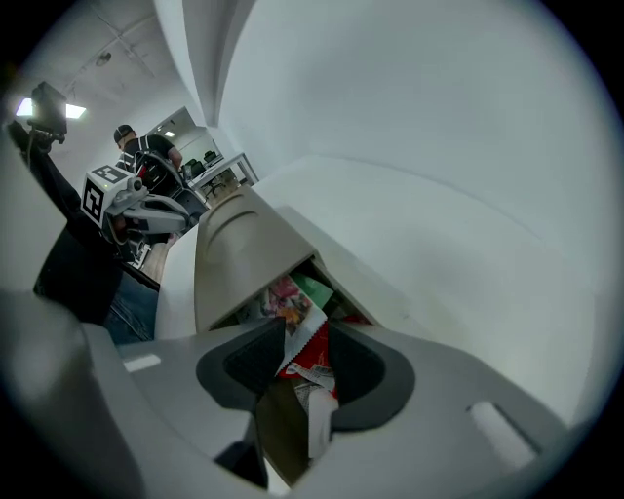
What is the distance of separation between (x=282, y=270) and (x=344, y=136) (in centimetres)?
38.8

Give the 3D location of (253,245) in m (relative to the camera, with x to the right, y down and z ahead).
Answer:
(-0.052, -0.001, 0.134)

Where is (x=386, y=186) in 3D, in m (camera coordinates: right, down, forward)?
(0.140, -0.106, 0.236)

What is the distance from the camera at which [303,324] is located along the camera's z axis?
0.11 m

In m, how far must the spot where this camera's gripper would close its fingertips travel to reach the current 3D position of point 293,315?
0.004

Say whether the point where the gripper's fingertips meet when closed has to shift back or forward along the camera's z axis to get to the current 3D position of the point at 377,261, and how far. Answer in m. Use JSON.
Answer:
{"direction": "forward", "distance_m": 0.051}

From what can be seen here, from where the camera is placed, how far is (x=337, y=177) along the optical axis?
304mm

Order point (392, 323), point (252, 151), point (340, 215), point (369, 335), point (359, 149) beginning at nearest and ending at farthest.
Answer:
point (369, 335)
point (392, 323)
point (340, 215)
point (359, 149)
point (252, 151)

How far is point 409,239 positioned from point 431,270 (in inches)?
1.85

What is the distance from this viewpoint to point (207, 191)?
3.51 meters

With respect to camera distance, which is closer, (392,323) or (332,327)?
(332,327)

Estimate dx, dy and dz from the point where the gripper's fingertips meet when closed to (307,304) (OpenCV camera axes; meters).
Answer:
(0.006, -0.009, 0.000)

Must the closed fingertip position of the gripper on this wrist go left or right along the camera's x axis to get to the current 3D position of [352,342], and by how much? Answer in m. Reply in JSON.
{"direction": "right", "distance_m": 0.032}

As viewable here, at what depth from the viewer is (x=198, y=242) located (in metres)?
0.18

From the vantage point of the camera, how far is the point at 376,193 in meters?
0.23

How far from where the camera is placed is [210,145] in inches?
136.42

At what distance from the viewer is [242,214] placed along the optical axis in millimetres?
182

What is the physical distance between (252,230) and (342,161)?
0.34 meters

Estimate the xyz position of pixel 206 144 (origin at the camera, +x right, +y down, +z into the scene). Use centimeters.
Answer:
(-307.0, -305.1, 338.0)

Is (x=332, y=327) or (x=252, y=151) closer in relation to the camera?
(x=332, y=327)

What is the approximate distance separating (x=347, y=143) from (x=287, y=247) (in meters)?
0.36

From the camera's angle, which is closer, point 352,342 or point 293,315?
point 352,342

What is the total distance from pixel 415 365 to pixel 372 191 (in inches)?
9.94

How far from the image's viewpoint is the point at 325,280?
0.361 feet

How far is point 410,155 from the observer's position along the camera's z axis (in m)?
0.22

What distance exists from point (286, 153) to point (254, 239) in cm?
70.6

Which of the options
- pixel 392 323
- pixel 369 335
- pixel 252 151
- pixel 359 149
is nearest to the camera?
pixel 369 335
